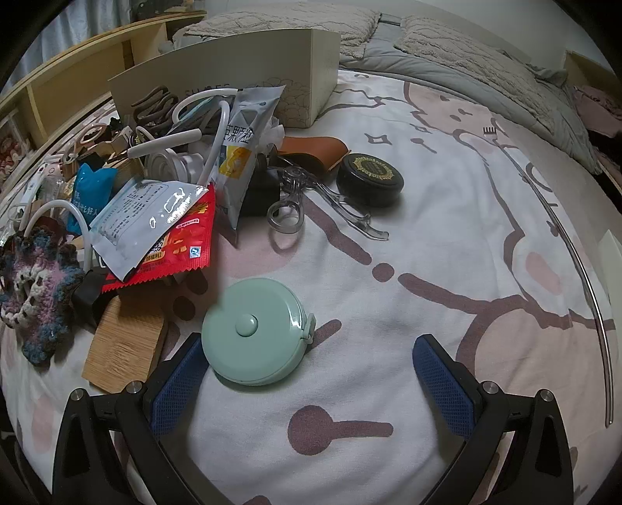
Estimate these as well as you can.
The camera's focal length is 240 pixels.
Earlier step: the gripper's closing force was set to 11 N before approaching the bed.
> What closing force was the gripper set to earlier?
The closing force was set to 11 N.
> From the camera, how far is the mint green round tape measure near (254, 330)? Answer in a sentence.
I'd say 95 mm.
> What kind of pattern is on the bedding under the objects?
The pale fabric is printed with brownish-mauve lines, dots and rounded shapes.
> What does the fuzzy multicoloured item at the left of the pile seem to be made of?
It seems to be made of yarn.
> From this vantage point, how far off is the spot near (233, 74)? Answer in a sentence.
Its depth is about 181 mm.
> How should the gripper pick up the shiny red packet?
Gently, by an edge, without crushing it.
